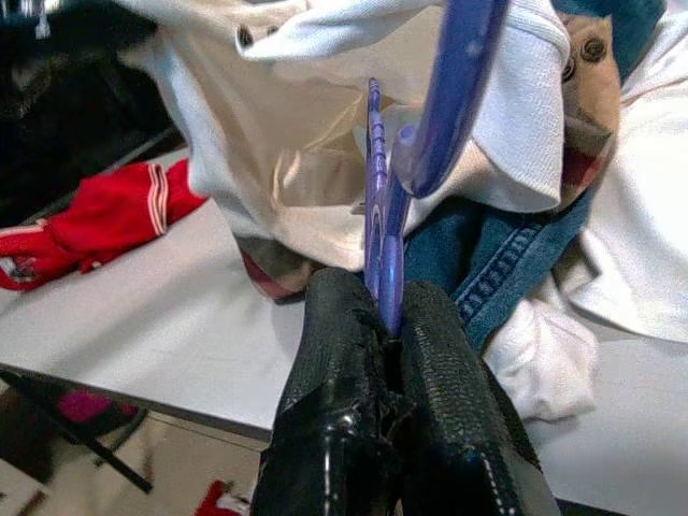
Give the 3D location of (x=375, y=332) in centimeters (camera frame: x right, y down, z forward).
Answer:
(0.5, 1.2, 7.1)

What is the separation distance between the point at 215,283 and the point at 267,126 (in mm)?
182

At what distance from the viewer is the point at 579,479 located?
14.7cm

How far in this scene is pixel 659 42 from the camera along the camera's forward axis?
23.5 cm

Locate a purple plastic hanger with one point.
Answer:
[450,75]

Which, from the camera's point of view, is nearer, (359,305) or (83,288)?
(359,305)

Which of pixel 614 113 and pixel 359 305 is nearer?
pixel 359 305

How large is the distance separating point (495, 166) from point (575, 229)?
0.051m

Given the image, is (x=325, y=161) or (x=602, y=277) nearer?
(x=602, y=277)

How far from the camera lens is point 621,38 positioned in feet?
0.770

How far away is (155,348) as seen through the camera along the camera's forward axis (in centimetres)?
33.6

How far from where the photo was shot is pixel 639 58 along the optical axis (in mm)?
237

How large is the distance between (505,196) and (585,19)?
11.7 centimetres

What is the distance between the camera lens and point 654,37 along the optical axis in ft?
0.775

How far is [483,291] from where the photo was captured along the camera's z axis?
17.0 centimetres

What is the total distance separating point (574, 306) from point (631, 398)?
45 millimetres

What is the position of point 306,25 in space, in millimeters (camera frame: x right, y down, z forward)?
(-15, -87, 164)

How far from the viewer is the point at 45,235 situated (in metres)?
0.585
